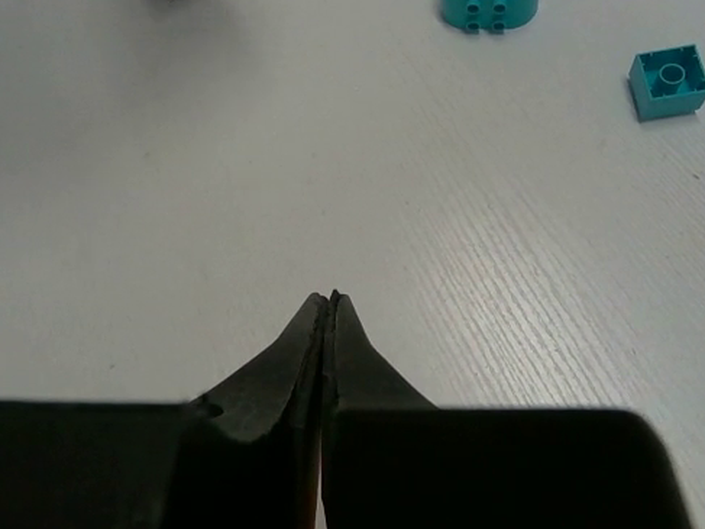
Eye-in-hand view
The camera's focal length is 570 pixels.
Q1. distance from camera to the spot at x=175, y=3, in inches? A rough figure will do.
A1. Around 17 inches.

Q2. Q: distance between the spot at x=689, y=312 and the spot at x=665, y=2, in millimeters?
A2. Around 198 millimeters.

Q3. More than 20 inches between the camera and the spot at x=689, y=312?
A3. No.

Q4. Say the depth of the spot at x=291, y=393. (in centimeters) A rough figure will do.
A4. Around 8 centimeters.

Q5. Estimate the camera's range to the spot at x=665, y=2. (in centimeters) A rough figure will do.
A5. Around 35 centimeters.

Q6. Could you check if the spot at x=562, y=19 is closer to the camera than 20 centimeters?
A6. No.

